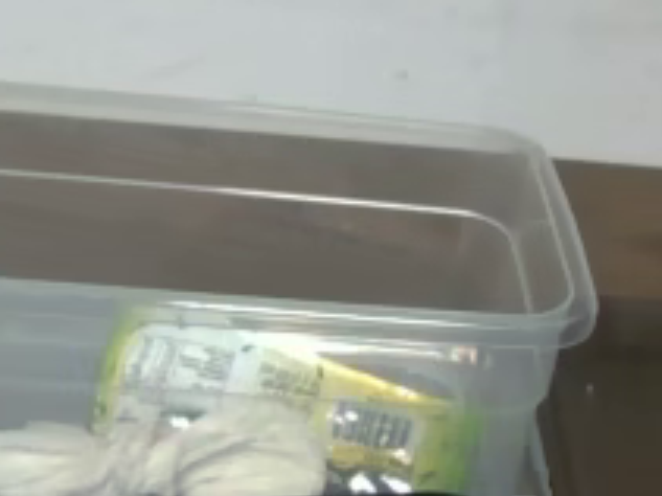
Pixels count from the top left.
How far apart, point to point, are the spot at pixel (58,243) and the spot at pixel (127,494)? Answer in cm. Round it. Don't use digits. Fourteen centimetres
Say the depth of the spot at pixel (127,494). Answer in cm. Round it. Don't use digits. Thirty-one centimetres
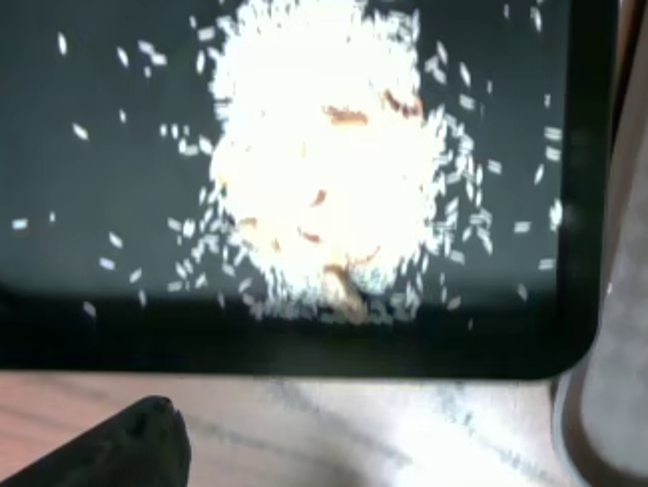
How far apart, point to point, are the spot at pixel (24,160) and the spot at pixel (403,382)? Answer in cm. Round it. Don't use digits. Nineteen centimetres
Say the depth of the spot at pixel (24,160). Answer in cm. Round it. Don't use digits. Thirty centimetres
